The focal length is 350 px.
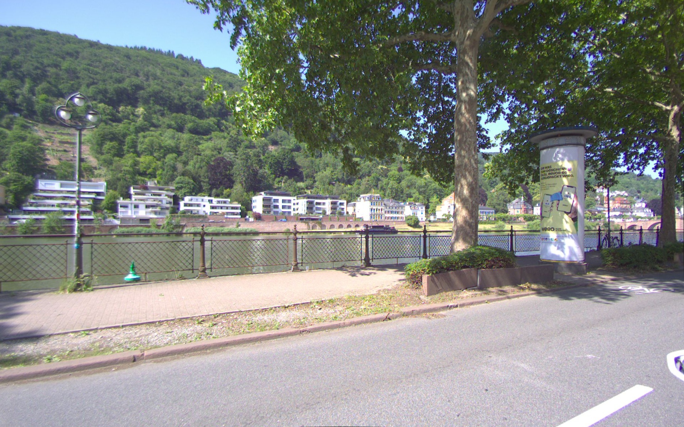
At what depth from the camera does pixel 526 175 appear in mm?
19329

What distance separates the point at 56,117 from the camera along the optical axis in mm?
7017

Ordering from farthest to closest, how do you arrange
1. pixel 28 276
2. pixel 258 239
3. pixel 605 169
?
pixel 605 169, pixel 258 239, pixel 28 276

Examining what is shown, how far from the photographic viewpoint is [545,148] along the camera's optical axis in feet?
36.4

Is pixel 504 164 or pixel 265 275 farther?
pixel 504 164

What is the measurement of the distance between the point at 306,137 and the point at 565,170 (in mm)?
7930

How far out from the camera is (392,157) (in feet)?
59.5

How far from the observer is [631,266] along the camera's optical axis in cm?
1148

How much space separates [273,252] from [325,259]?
1.62 meters

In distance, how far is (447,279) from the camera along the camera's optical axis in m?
7.53

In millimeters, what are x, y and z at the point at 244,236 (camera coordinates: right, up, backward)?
(-2696, -536, -9431)

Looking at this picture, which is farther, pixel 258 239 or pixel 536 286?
pixel 258 239

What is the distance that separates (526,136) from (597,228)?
11247 mm

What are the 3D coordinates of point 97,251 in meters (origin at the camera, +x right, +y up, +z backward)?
(-5.45, -0.74, -7.73)

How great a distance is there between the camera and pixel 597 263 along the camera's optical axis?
12.0 m

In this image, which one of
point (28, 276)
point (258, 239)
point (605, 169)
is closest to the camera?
point (28, 276)

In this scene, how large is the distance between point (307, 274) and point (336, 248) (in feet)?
5.99

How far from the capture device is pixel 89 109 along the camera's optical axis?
7.32 meters

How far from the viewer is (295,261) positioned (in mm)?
10092

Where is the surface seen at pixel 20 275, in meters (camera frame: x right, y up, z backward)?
(-6.55, -1.16, -7.08)

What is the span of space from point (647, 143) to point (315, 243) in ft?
74.8

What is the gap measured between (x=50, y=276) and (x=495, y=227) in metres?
14.4
